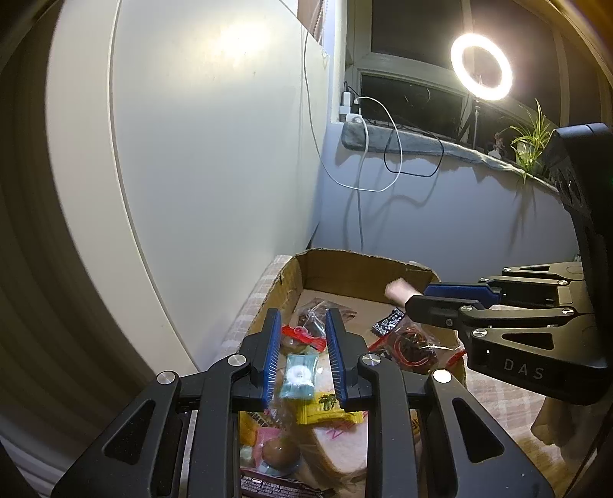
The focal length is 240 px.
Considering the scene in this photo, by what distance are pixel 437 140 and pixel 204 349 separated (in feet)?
2.37

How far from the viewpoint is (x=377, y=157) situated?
0.61 metres

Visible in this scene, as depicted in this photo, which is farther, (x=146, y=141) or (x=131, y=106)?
(x=146, y=141)

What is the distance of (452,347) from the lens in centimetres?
16.4

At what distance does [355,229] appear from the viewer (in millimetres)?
759

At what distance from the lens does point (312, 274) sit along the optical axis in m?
0.30

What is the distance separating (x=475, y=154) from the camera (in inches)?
19.95

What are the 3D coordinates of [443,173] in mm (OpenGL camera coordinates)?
(418, 240, -578)

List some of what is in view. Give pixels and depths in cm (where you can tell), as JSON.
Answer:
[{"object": "teal candy packet", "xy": [299, 377], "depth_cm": 15.6}, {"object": "lit ring light", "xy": [481, 67]}, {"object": "plant", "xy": [531, 142]}]

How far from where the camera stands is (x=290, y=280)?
0.846ft

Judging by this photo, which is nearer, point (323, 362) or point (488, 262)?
point (323, 362)

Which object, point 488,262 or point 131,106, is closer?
point 131,106

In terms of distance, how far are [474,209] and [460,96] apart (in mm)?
950

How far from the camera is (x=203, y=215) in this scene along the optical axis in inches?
7.15

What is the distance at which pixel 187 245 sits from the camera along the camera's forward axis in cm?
16.7

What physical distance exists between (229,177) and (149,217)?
4.01 inches

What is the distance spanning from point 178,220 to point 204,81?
110 millimetres

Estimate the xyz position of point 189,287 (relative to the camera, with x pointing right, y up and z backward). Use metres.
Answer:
(-0.092, -0.027, -0.176)
